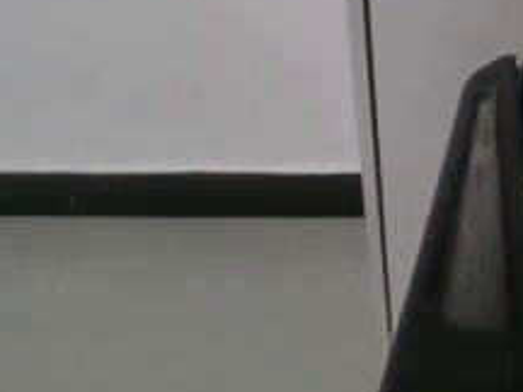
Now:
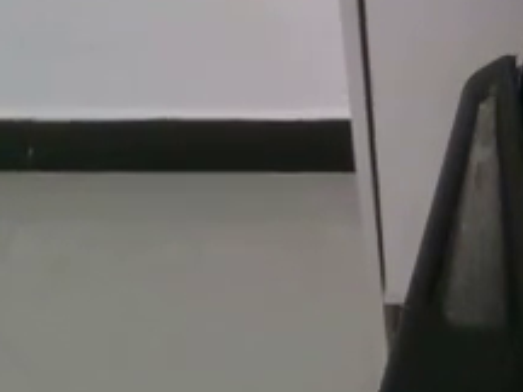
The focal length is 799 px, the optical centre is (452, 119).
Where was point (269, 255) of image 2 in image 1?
[287, 295]
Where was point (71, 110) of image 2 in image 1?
[110, 165]
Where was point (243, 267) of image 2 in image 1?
[264, 306]
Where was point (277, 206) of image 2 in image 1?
[293, 251]
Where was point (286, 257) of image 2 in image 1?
[302, 298]
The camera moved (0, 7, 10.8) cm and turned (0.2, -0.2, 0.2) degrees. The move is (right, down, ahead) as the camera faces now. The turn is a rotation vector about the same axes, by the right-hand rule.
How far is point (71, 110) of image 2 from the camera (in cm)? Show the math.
In image 1: (110, 165)
Lens distortion: small
Without the rotation = (110, 165) rotated by (-0.2, 0.2, -0.2) degrees = (113, 169)
Shift in y = 169 − 110 = 59 px
Pixels from centre = 169 − 119 = 50 px
Depth = (focal length × move down − pixels from centre × move ahead) ÷ shift = (799 × 7 − 50 × 10.8) ÷ 59 = (5593 − 540) ÷ 59 = 5053 ÷ 59 = 85.6 cm
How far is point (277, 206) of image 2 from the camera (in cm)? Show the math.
In image 1: (293, 251)
Lens distortion: small
Without the rotation = (293, 251) rotated by (-0.2, 0.2, -0.2) degrees = (296, 254)
Shift in y = 254 − 206 = 48 px
Pixels from centre = 254 − 119 = 135 px
Depth = (focal length × move down − pixels from centre × move ahead) ÷ shift = (799 × 7 − 135 × 10.8) ÷ 48 = (5593 − 1458) ÷ 48 = 4135 ÷ 48 = 86.1 cm
